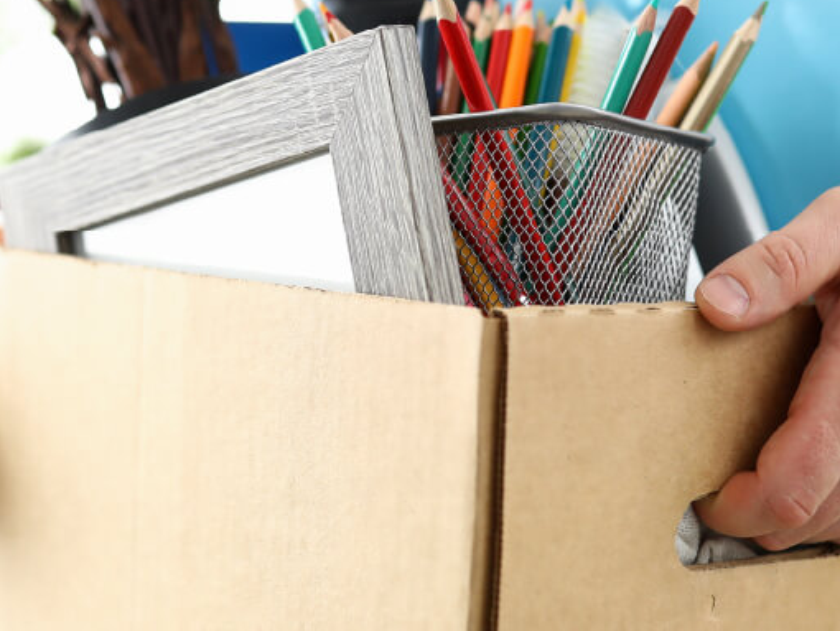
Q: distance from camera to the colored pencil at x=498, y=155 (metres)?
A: It's 0.469 m away.
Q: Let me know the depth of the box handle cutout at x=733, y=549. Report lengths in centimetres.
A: Roughly 45.9 cm.
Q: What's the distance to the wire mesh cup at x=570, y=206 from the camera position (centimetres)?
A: It's roughly 47.1 cm from the lens.
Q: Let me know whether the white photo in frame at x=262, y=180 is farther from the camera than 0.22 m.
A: yes
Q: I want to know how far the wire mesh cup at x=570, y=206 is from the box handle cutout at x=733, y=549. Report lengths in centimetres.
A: Roughly 13.5 cm.
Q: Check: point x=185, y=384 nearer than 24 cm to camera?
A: no
